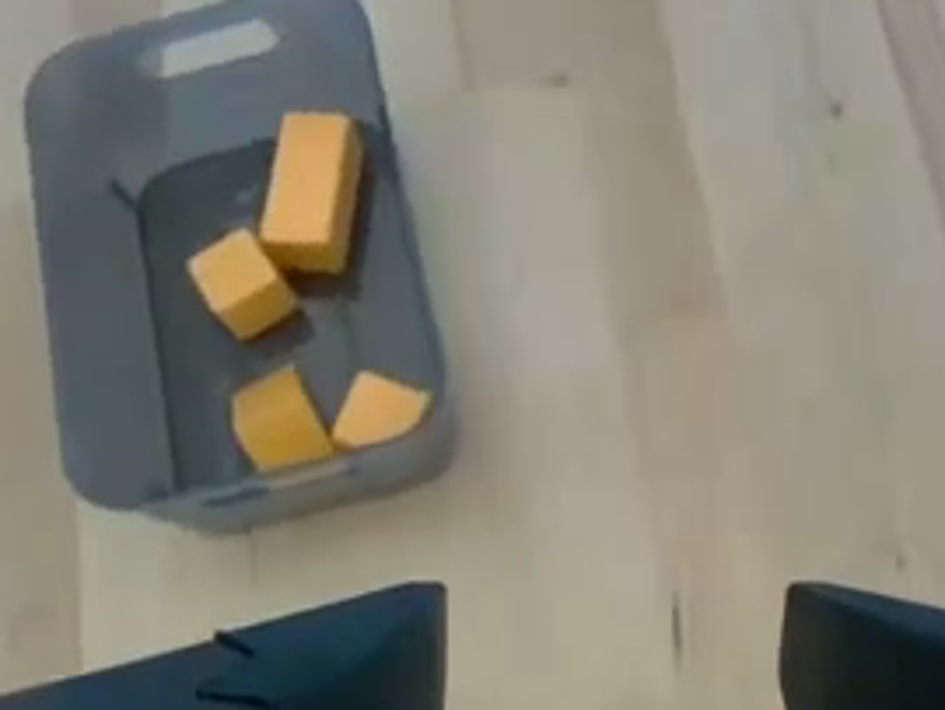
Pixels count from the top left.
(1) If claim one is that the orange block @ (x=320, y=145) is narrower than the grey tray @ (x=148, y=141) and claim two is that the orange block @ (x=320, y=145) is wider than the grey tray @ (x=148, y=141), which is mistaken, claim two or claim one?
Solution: claim two
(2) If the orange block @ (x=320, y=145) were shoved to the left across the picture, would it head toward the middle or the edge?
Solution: the edge
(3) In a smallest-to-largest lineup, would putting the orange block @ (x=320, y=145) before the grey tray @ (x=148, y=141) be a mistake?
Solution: no
